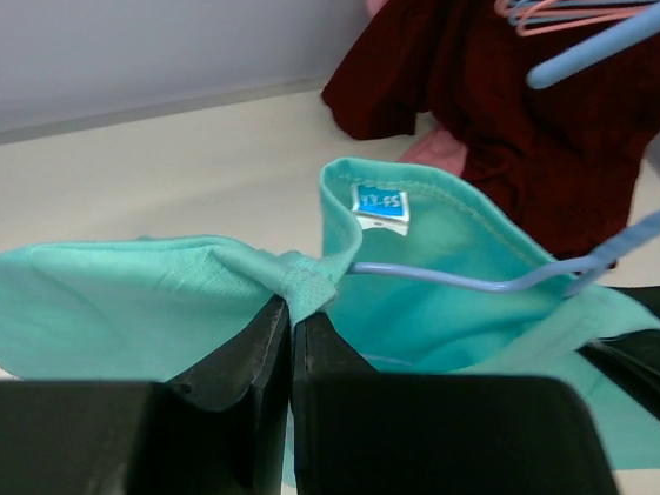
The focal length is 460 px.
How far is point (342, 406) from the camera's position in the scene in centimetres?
3.3

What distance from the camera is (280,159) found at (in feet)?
1.985

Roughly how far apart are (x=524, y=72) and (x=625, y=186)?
0.770ft

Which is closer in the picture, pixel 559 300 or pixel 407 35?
pixel 559 300

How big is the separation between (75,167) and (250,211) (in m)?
0.223

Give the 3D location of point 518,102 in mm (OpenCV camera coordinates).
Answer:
(236, -182, 585)

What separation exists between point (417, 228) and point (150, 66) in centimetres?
50.7

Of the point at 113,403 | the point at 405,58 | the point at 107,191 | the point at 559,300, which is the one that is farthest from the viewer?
the point at 107,191

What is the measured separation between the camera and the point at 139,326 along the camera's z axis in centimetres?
16.3

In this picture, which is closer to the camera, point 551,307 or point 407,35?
point 551,307

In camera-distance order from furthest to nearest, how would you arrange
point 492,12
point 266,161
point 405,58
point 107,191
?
point 266,161, point 107,191, point 405,58, point 492,12

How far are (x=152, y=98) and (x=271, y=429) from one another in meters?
0.611

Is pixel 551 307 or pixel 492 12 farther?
pixel 492 12

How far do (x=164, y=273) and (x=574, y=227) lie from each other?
1.896ft

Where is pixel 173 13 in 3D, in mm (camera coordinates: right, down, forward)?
(-177, -265, 511)

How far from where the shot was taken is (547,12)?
0.408m

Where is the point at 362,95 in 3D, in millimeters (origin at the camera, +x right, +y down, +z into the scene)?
(40, -188, 571)

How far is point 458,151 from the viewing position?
63.2 centimetres

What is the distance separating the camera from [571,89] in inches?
23.00

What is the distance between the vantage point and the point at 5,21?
450 millimetres

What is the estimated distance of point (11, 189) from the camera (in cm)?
52.9

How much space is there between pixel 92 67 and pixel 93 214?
175mm

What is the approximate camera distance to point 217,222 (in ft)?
1.816
